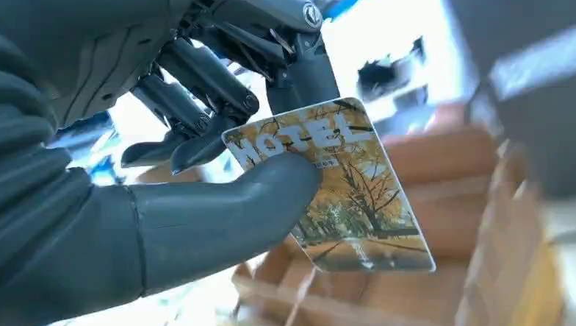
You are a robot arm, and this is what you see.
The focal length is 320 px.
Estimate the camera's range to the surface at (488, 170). 20.2 cm
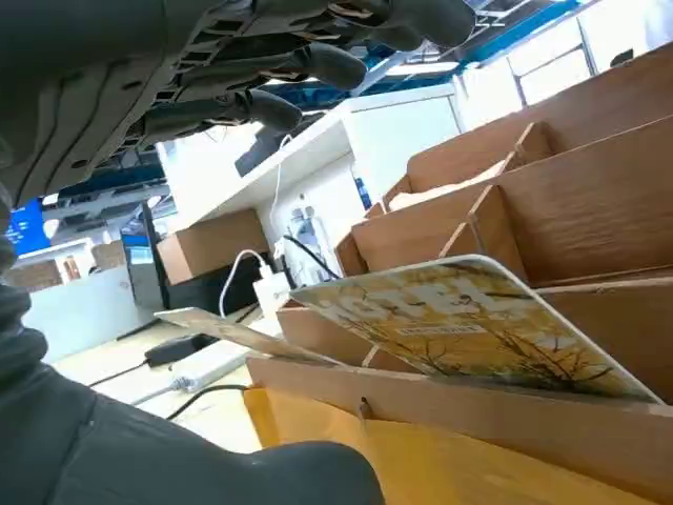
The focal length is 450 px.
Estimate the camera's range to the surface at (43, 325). 165.6 cm
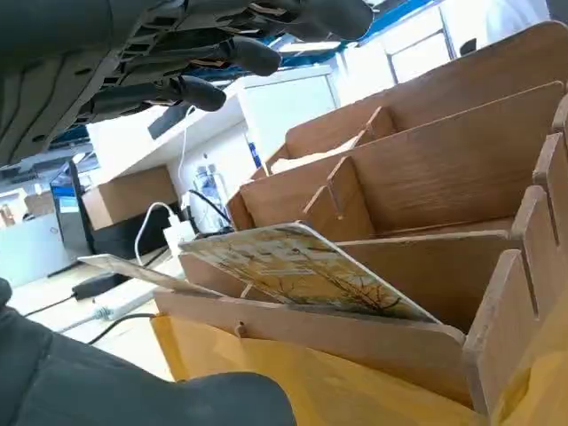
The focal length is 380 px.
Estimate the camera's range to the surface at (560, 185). 11.7 cm
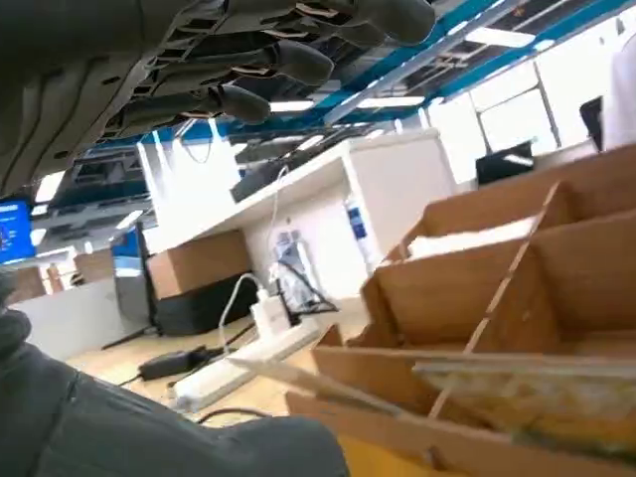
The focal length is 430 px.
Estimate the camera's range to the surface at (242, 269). 127.9 cm
